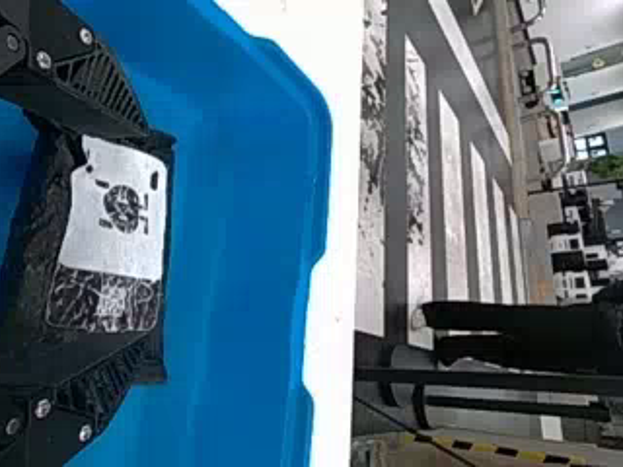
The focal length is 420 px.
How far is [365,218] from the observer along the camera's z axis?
224.6cm

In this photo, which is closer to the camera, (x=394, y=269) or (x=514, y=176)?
(x=394, y=269)

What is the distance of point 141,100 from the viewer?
0.862 feet

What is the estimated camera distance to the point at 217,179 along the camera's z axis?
30.3cm

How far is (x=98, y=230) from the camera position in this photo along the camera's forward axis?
0.619 ft

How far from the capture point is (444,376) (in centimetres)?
142.4

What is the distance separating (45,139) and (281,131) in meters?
0.156

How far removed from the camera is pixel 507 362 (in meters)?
2.514

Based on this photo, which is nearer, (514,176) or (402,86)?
(402,86)

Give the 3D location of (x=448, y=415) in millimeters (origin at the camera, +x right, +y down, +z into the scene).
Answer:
(907, 1210, 2838)

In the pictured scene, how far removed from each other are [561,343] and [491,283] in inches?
85.53

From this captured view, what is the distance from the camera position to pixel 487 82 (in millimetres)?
5932

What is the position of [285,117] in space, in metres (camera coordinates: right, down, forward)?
(-0.019, -0.082, 0.298)

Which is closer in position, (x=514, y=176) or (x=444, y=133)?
(x=444, y=133)

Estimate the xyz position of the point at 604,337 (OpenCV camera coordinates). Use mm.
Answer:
(1440, 514, 2127)

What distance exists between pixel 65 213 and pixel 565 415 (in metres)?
2.607

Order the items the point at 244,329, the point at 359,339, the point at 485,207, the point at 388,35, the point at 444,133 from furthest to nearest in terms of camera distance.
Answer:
1. the point at 485,207
2. the point at 444,133
3. the point at 388,35
4. the point at 359,339
5. the point at 244,329

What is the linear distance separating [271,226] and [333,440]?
232 mm

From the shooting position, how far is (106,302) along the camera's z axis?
0.191m

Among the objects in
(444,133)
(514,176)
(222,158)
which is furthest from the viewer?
(514,176)

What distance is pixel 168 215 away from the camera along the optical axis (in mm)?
231

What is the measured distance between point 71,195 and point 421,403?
2616 mm

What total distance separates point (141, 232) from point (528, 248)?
7.375 meters
